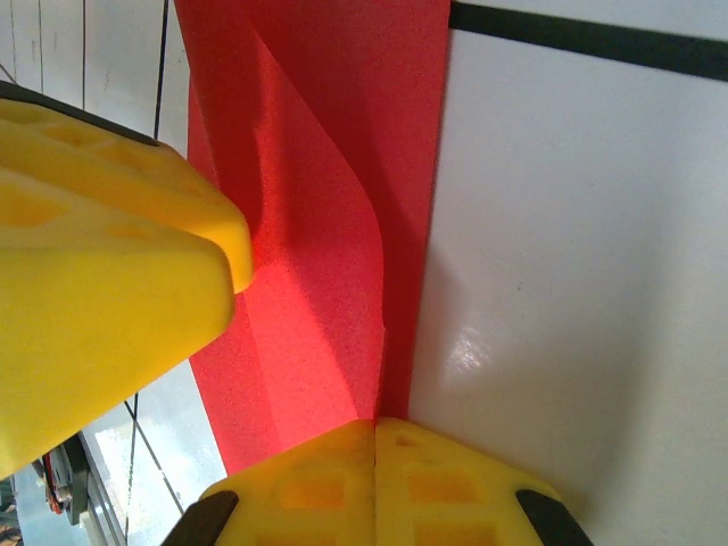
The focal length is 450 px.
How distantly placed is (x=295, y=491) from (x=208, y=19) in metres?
0.121

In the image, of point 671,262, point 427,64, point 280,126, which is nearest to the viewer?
point 671,262

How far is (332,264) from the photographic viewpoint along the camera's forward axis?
0.099m

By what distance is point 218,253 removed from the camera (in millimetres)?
70

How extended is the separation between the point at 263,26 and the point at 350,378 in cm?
8.5

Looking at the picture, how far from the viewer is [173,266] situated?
65 millimetres

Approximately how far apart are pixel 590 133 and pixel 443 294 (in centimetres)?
3.5

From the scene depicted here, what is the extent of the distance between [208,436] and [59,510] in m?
0.286

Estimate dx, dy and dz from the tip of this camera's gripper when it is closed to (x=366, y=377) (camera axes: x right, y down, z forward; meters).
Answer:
(-0.001, -0.013, 0.002)

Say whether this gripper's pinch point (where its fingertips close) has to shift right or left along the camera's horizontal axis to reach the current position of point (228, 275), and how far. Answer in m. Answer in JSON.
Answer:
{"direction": "left", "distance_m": 0.024}

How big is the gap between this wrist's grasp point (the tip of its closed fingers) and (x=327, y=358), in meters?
0.022

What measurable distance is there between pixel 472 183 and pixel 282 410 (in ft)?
0.262

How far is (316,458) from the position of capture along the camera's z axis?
7.3 centimetres

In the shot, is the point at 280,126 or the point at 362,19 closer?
the point at 362,19

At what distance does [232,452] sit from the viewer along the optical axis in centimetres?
14.7

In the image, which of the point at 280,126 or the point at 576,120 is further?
the point at 280,126

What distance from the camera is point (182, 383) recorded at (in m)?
0.176

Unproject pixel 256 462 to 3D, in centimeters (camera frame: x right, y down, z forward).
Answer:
(-3.2, 5.6, 13.5)

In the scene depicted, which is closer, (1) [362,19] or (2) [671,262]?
(2) [671,262]

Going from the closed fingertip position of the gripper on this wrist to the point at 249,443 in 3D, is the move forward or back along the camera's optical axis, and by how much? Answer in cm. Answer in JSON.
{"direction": "forward", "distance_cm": 4.4}

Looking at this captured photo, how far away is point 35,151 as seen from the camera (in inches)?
3.06

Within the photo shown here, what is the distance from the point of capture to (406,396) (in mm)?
89

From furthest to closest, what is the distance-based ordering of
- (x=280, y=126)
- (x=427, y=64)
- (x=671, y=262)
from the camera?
(x=280, y=126) > (x=427, y=64) > (x=671, y=262)

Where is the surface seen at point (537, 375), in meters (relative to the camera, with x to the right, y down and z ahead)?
(0.027, 0.015, 0.070)

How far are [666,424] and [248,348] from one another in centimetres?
10.3

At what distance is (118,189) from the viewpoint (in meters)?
0.079

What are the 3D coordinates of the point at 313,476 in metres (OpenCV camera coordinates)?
(-0.008, 0.031, 0.071)
